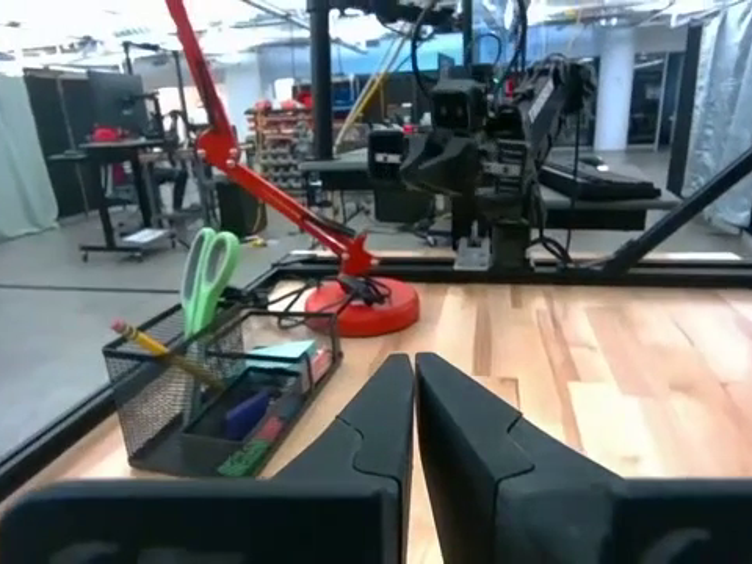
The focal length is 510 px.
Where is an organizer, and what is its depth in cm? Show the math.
Location: (196, 437)
Edges: (113, 391), (317, 391)
Size in the image = 317 − 113 = 204 px
Actual size ≈ 14.2 cm
Depth = focal length × actual size ÷ size in the image = 510 × 14.2 ÷ 204 = 35.5 cm
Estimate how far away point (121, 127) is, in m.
3.818
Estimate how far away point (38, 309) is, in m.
2.634
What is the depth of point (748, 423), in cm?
32.1
